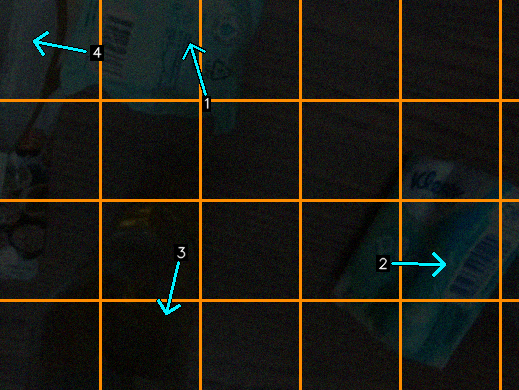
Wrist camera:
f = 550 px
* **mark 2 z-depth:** 22 cm.
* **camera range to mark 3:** 15 cm.
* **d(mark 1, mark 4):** 7 cm.
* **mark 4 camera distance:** 22 cm.
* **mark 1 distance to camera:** 22 cm.
